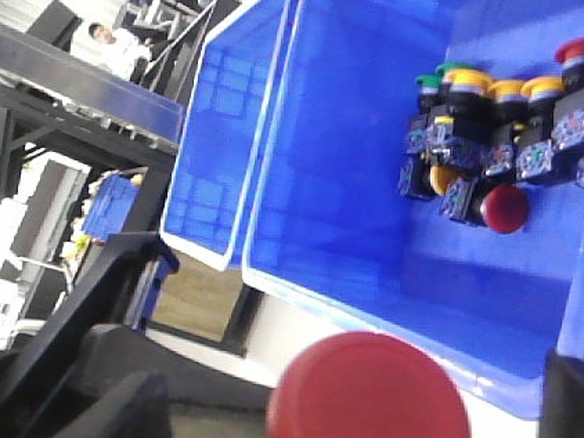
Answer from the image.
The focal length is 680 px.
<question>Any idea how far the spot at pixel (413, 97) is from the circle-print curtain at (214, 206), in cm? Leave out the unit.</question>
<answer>Circle-print curtain not visible.</answer>
<question>How far would I have to move to get from the spot at pixel (381, 112) to the round red cap at (371, 433) in a straight line, in cm? Leave out the unit.</question>
<answer>56</answer>
<question>How far off is the open blue crate at (360, 188) from whoever took this picture, in cm? Leave out the unit.</question>
<answer>65</answer>
